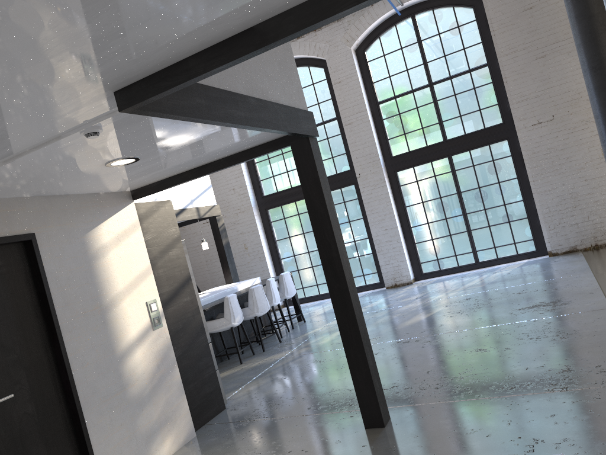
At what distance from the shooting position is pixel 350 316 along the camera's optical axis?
385cm

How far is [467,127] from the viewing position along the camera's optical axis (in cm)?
979

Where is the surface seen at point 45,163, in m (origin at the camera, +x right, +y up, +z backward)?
(-1.46, 0.41, -2.98)

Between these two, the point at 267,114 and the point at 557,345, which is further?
the point at 557,345

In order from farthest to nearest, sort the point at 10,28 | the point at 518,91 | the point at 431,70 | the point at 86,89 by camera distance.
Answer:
the point at 431,70 > the point at 518,91 > the point at 86,89 > the point at 10,28

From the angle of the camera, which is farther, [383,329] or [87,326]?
[383,329]

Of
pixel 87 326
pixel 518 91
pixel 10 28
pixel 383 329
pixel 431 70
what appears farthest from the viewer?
pixel 431 70

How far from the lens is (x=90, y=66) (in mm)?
1823

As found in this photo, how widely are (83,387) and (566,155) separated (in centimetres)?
829

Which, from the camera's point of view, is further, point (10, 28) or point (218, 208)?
point (218, 208)

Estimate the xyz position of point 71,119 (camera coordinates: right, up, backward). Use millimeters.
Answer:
(-1030, 516, -2333)

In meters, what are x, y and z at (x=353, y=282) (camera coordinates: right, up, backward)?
(0.38, -0.36, -3.95)

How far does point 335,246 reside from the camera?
383 cm

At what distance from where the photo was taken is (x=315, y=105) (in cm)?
1095

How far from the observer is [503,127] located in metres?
9.49

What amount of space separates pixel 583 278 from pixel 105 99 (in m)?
6.63

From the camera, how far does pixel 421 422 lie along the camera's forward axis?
375cm

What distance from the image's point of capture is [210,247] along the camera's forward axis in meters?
12.0

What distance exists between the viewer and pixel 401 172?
409 inches

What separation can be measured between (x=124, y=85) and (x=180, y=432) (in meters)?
3.41

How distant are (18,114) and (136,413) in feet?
9.30

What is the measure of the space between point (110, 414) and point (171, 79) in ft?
9.58

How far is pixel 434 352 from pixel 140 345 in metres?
2.88
